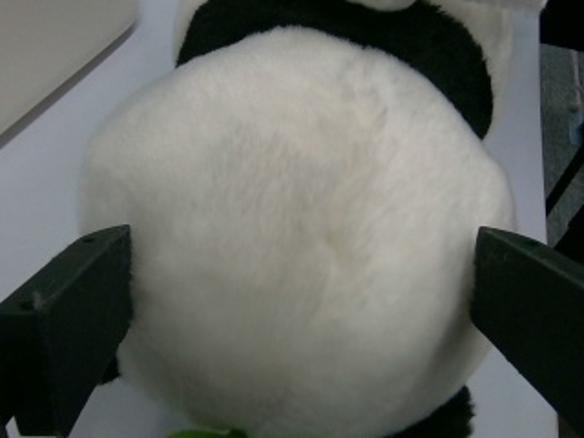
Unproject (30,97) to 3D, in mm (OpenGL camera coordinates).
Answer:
(-156, 72, -225)

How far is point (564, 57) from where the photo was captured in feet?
5.22

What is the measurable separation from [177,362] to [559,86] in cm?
177.0

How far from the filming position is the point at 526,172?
0.826ft

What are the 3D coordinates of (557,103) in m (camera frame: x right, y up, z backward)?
(0.915, 0.401, -1.423)

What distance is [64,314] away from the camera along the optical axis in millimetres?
64

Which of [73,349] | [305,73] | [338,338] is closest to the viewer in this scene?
[73,349]

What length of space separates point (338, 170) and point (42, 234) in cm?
17.1

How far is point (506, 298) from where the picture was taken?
8.9 cm

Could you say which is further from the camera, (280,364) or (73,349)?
(280,364)

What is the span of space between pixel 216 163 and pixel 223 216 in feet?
0.05

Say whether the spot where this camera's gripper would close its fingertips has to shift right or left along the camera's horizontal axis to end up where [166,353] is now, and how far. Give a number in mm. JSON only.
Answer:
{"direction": "left", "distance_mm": 34}

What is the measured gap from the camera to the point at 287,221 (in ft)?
0.31

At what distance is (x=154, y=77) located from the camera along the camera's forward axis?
267mm

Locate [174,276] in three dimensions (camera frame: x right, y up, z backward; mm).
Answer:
(-29, -14, -96)

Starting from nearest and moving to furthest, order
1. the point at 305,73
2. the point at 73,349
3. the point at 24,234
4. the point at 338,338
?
the point at 73,349
the point at 338,338
the point at 305,73
the point at 24,234

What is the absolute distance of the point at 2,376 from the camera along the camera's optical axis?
0.06 meters

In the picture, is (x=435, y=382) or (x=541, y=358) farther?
(x=435, y=382)

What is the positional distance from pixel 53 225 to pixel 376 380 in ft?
0.59

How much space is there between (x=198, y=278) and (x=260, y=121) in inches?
1.69

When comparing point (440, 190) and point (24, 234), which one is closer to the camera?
point (440, 190)

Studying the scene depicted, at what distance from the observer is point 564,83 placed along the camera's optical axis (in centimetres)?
149.5

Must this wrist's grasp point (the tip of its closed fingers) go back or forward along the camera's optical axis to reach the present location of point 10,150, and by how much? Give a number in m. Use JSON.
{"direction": "forward", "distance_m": 0.107}

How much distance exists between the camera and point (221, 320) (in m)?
0.10

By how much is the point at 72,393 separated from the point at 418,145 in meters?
0.09

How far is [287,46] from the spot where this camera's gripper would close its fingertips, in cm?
6.7

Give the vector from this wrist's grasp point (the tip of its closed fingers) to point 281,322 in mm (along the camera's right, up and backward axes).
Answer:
(-5, -17, 21)
